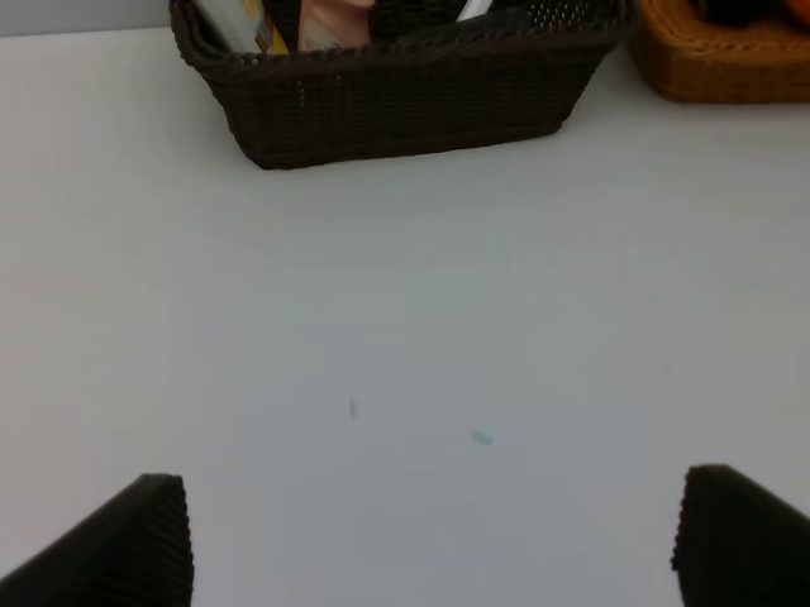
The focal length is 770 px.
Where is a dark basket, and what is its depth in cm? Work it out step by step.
Location: (405, 95)
Endpoints: (208, 84), (587, 84)
Apparent span = 587 - 208 = 379 px
Real span ≈ 20.0 cm
Depth = focal length · real span / apparent span = 770 · 20.0 / 379 = 40.6 cm
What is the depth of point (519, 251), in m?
0.403
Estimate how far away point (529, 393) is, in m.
0.345
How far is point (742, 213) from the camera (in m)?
0.433
